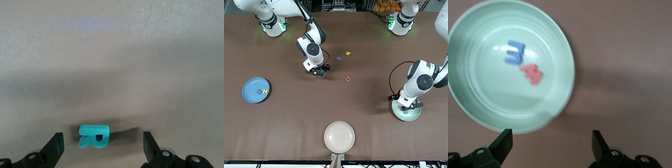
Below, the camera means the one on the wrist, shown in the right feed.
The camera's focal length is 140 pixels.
Q1. The green plate at (x=563, y=91) — depth?
A1. Close to 21.0 cm.

Q2. Is the surface at (x=518, y=156) or the surface at (x=597, y=27) the nearer one?
A2. The surface at (x=597, y=27) is closest.

Q3. The surface at (x=644, y=70) and the surface at (x=519, y=163): which one is nearer to the camera?
A3. Going with the surface at (x=644, y=70).

Q4. Find the depth of the surface at (x=650, y=50).
A4. Approximately 21.2 cm.

Q5. Quick check: how far is the surface at (x=518, y=156) from the green plate at (x=563, y=91)?
A5. The distance is about 16.3 cm.

Q6. Measure the surface at (x=519, y=163) to the surface at (x=565, y=64), straight line.
A6. 21.2 cm

Q7. In the actual world, the surface at (x=644, y=70) is how far from the surface at (x=597, y=27)?
A7. 10.3 cm

Q8. Camera-wise, the surface at (x=565, y=64) or the surface at (x=581, y=120), which is closer?
A8. The surface at (x=565, y=64) is in front.

